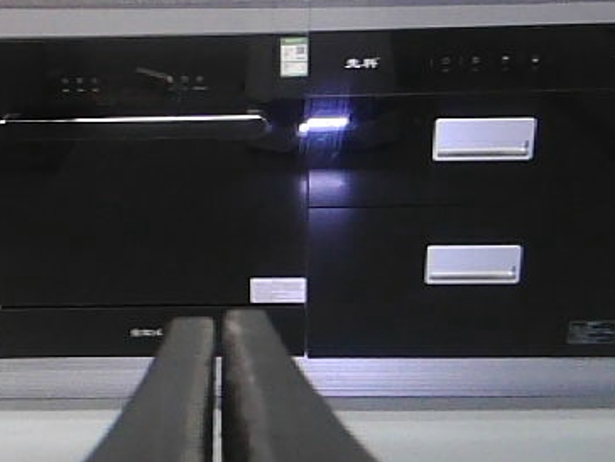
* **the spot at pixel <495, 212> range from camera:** 150 cm
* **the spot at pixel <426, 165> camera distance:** 145 cm
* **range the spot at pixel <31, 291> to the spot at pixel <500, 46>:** 91 cm
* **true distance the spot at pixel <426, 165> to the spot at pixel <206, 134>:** 37 cm
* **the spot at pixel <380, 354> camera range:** 162 cm
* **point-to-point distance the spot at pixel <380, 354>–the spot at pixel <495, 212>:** 34 cm
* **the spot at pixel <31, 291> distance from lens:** 149 cm
